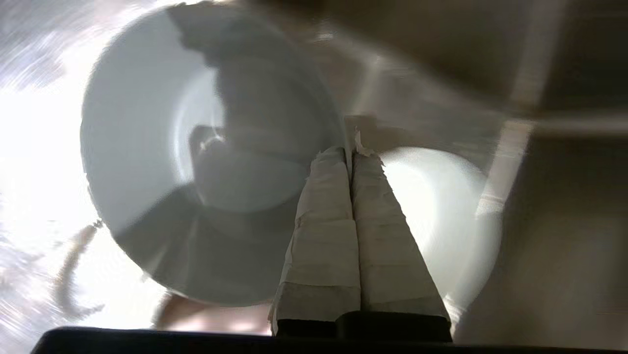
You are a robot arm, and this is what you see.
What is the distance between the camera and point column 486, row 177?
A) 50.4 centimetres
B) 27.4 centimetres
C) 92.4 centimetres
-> B)
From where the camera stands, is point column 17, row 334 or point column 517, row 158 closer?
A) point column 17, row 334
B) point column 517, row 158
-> A)
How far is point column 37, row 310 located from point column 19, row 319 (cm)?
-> 1.0 centimetres
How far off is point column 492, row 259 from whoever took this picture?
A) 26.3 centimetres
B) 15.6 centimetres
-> A)
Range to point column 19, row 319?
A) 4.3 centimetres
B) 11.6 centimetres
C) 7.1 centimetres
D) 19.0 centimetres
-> D)
